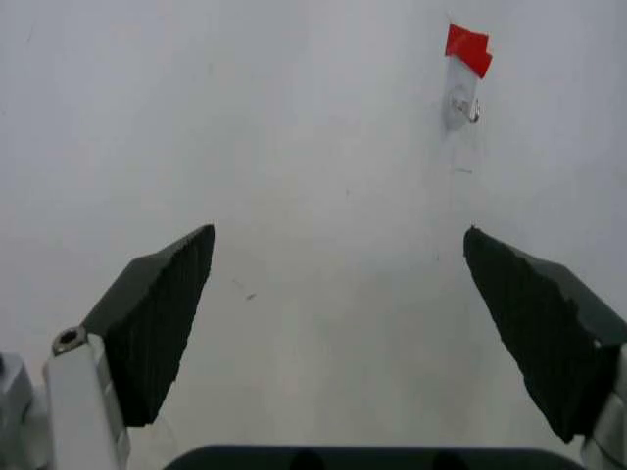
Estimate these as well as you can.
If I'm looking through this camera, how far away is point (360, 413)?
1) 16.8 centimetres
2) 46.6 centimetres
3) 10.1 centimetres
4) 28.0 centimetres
2) 46.6 centimetres
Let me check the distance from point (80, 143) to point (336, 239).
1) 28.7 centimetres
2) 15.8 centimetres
1) 28.7 centimetres
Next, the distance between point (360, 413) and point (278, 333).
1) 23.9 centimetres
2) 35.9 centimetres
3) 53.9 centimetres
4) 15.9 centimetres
4) 15.9 centimetres
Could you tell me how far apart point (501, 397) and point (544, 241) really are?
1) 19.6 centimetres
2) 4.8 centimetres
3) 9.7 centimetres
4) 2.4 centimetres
1) 19.6 centimetres
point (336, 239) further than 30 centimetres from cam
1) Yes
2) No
1) Yes
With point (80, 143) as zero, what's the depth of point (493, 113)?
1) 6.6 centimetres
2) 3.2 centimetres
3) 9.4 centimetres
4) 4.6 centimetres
1) 6.6 centimetres
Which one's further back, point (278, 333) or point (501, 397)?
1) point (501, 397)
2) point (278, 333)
1) point (501, 397)
